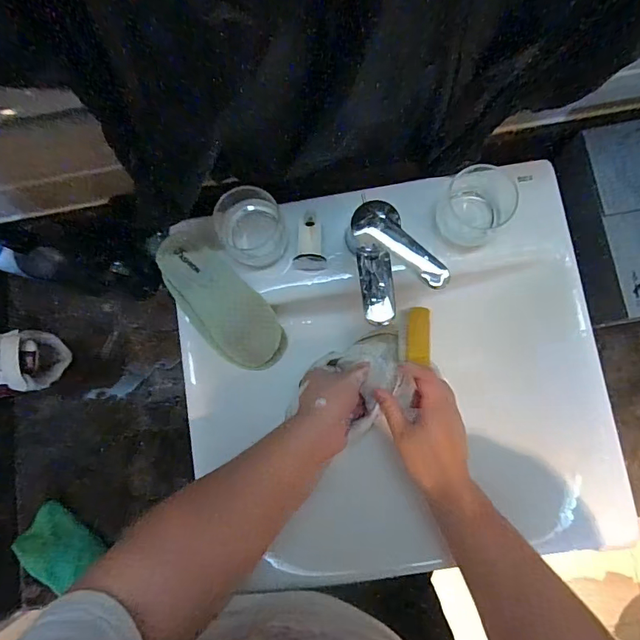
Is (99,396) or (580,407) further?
(99,396)

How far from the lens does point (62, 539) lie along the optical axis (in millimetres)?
613

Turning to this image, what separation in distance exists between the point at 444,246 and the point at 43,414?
1.996 feet

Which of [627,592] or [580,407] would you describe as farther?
[627,592]

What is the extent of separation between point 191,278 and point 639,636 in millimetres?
1607

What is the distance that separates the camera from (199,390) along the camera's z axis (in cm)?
52.0

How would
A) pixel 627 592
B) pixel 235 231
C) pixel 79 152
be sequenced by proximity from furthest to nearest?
pixel 627 592 > pixel 79 152 > pixel 235 231

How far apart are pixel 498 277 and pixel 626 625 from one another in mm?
1337

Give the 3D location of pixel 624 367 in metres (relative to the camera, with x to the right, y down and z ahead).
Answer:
(0.426, 0.067, 0.618)

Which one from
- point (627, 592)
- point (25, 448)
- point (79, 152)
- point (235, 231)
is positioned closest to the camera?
point (235, 231)

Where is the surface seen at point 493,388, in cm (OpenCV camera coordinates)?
(22.0, 8.6, 55.8)

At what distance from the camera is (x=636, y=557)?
4.260 feet

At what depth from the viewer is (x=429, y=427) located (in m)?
0.47

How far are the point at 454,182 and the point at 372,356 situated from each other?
227mm

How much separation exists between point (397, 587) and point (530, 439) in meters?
0.28

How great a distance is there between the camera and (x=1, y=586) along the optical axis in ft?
1.88

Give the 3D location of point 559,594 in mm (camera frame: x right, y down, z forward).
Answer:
(195, 224, 360)

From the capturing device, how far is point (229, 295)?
519mm

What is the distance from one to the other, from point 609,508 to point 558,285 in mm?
249

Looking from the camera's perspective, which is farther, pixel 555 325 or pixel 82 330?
pixel 82 330

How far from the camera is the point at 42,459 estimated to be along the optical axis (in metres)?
0.64

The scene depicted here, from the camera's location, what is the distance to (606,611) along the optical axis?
1.27 metres

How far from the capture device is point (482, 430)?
0.56 metres
